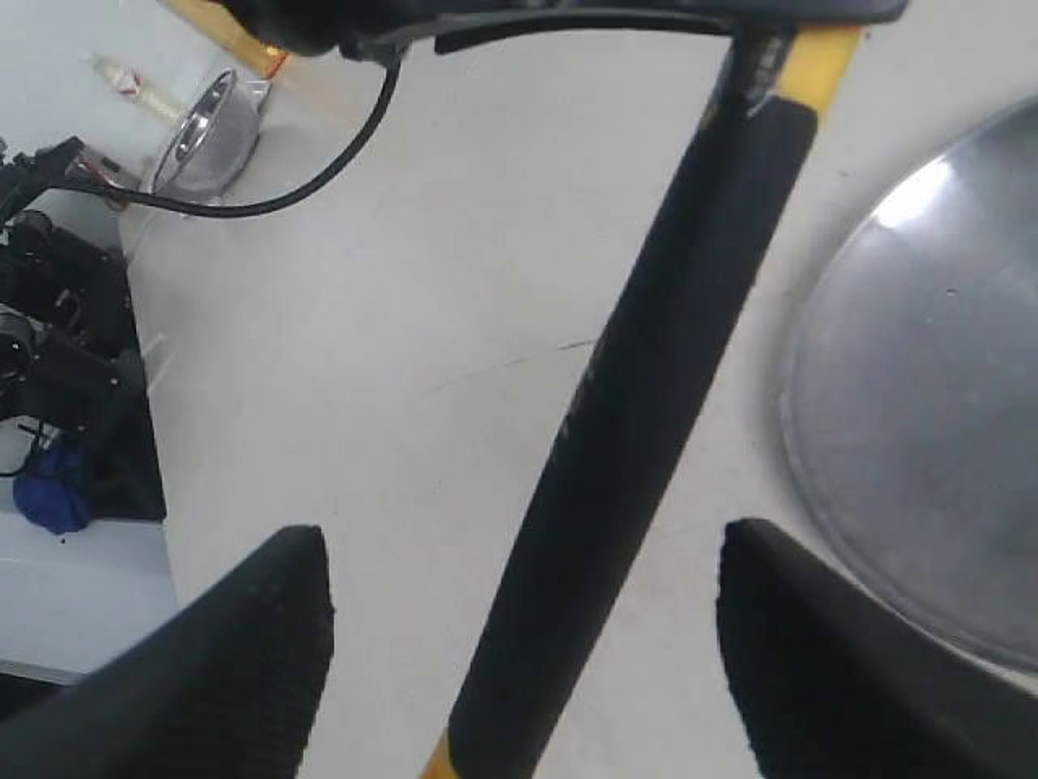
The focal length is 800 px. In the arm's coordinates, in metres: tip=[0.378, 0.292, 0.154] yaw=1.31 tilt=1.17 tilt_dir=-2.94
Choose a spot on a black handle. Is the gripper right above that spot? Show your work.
Black handle: at (649, 440)
Where the gripper would land: (572, 596)
Offset right in the picture ≈ 0.020 m
Offset up in the picture ≈ 0.019 m
Picture right, in the arm's axes = (cos(yaw), sin(yaw)) = (cos(1.31), sin(1.31)) = (0.258, 0.966)
Picture up, in the arm's axes = (-sin(yaw), cos(yaw)) = (-0.966, 0.258)
Move = offset right × picture right + offset up × picture up = 0.020 × (0.258, 0.966) + 0.019 × (-0.966, 0.258) = (-0.013, 0.024) m
New position = tip + move = (0.378, 0.292) + (-0.013, 0.024) = (0.365, 0.316) m
Length of the move = √((-0.013)² + 0.024²) = 0.027 m
Lined up (within 0.02 m)? 0.027 ≥ 0.02, so no
